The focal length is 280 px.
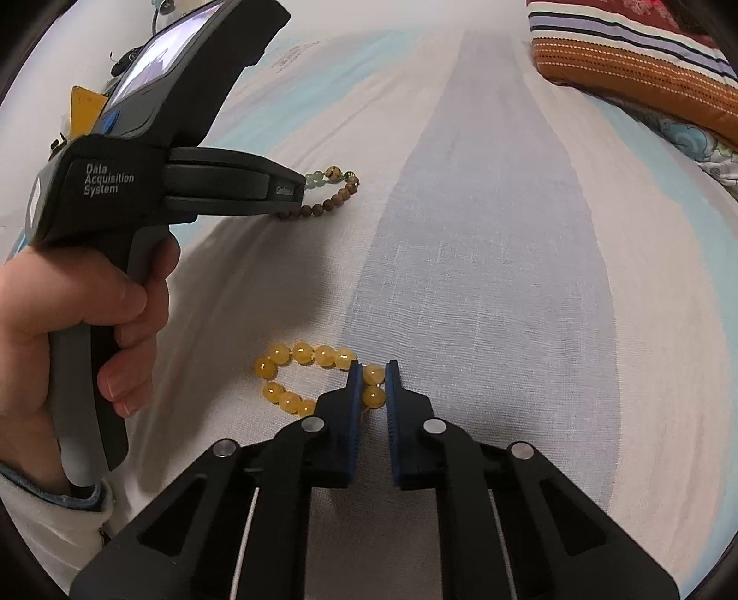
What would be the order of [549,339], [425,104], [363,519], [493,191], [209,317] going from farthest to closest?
[425,104] → [493,191] → [209,317] → [549,339] → [363,519]

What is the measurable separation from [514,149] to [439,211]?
0.13m

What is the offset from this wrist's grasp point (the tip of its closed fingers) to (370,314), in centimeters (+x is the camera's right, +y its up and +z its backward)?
(-0.5, 3.0, -1.2)

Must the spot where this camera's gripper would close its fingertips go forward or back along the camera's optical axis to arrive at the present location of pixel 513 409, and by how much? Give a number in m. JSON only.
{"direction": "back", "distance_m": 0.020}

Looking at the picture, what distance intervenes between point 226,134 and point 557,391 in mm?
485

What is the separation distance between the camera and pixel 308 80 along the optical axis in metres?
0.44

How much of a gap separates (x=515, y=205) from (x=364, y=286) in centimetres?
12.0

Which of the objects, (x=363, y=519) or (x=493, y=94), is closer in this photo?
(x=363, y=519)

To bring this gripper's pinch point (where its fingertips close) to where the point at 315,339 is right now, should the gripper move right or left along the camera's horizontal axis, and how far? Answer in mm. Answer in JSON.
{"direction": "left", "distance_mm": 32}

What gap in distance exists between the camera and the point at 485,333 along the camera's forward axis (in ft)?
0.42

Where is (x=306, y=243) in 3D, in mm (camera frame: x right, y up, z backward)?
(-44, 36, -171)

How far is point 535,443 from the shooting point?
0.326 feet

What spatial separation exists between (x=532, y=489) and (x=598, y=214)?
0.21m

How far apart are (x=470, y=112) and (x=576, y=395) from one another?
0.32m

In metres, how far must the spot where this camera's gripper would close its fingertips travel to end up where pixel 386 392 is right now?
0.02

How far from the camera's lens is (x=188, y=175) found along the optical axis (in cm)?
6.1

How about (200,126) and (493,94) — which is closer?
(200,126)

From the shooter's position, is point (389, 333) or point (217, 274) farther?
point (217, 274)

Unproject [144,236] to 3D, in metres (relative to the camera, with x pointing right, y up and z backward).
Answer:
(-0.086, 0.024, -0.077)

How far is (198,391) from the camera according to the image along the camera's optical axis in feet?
0.42

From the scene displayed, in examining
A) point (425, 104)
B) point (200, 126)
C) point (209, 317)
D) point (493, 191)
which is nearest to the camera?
point (200, 126)

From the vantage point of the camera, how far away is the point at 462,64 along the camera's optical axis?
0.42 meters

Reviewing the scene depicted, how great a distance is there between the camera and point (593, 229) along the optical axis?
15.5 centimetres

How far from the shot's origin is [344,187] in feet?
0.62

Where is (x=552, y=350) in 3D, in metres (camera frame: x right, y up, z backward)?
(0.086, -0.024, -0.119)

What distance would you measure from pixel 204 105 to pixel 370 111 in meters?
0.29

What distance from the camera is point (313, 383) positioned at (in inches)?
4.95
